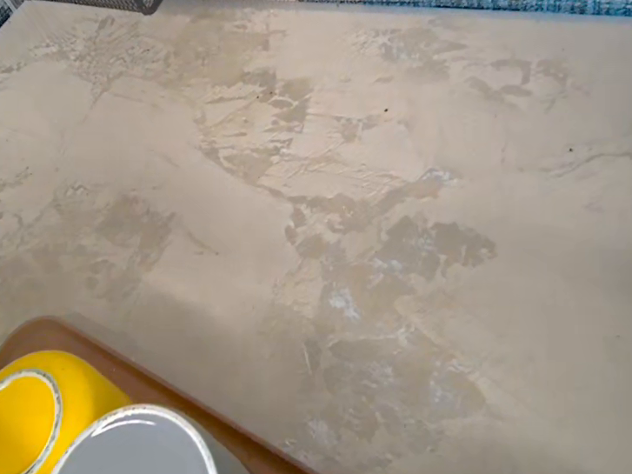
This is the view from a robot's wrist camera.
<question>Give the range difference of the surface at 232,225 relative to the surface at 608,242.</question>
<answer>The surface at 232,225 is 65 millimetres farther back.</answer>
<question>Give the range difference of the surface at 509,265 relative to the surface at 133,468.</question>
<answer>The surface at 509,265 is 142 millimetres farther back.</answer>
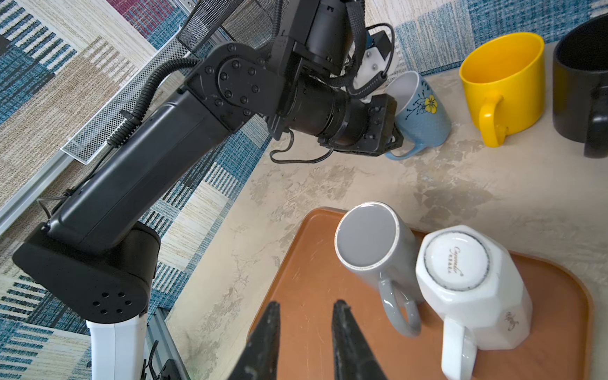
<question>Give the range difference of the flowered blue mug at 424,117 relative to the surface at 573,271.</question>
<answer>The flowered blue mug at 424,117 is 108 millimetres farther back.</answer>
